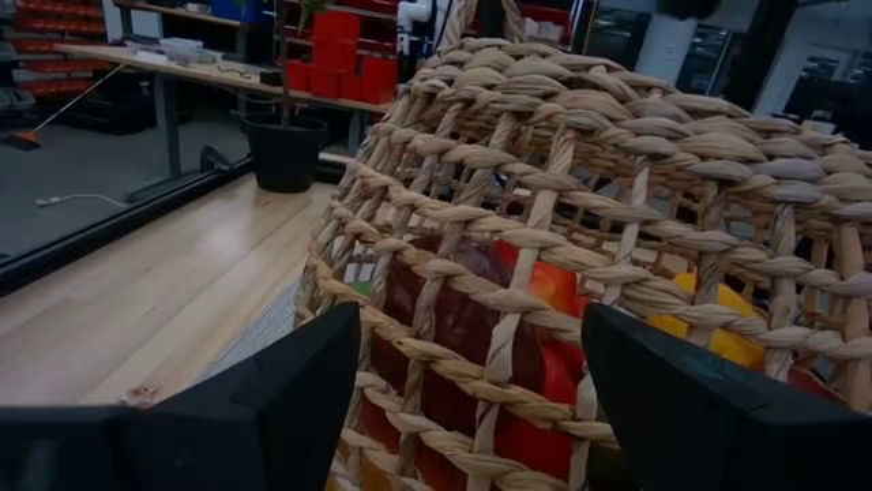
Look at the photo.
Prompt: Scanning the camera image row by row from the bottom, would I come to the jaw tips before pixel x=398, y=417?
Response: No.

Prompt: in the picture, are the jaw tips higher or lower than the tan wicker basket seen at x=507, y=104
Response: Lower.

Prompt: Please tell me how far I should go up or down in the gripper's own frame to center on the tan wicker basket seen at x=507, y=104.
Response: 50 mm up.

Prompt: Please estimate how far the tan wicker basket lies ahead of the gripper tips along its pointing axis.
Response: 77 mm.

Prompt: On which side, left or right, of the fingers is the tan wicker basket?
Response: Right.

